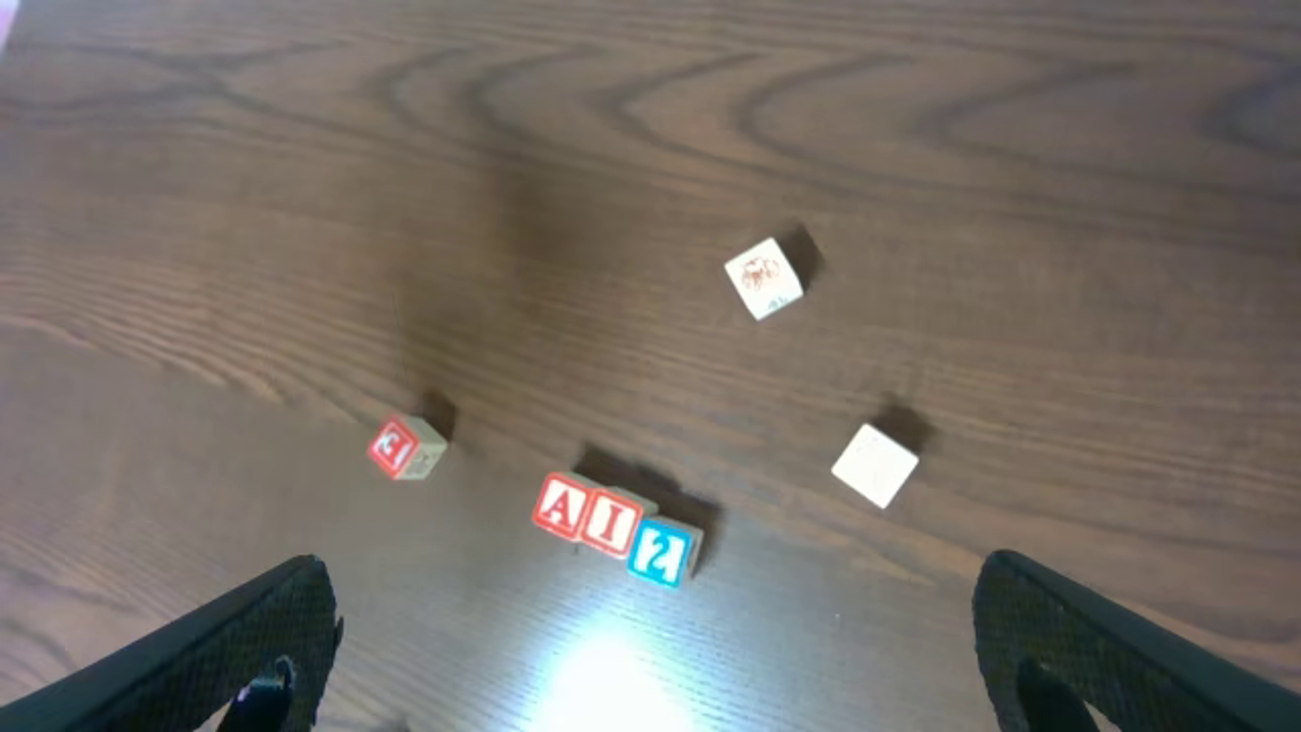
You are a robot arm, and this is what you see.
Q1. If every pixel's x is replaced by image width minus x, does the blue-lettered block at (x=665, y=545) then sit to the left or right of the white block at (x=875, y=466)?
A1. right

Q2. If every pixel's x is replaced by image width minus x, does the blue-lettered block at (x=665, y=545) then sit to the right or left of the white block at (x=875, y=466)?
A2. right

